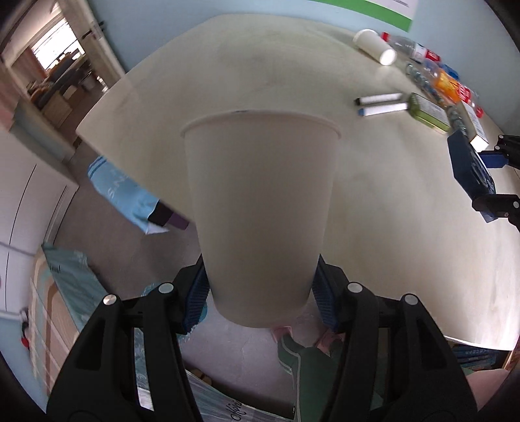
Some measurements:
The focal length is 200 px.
### Does the white paper cup measure less than 3 centimetres from side to side?
No.

### So how far away from us is the table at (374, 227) in this picture? Roughly is fine. Answer in a sentence.
It's roughly 21 centimetres from the lens.

